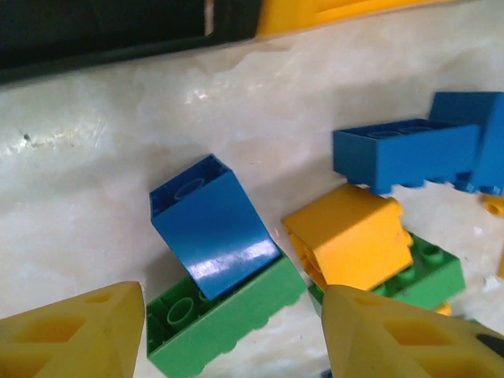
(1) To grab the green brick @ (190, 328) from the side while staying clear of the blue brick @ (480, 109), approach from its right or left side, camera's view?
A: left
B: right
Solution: A
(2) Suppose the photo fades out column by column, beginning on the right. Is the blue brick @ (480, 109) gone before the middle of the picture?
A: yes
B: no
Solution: A
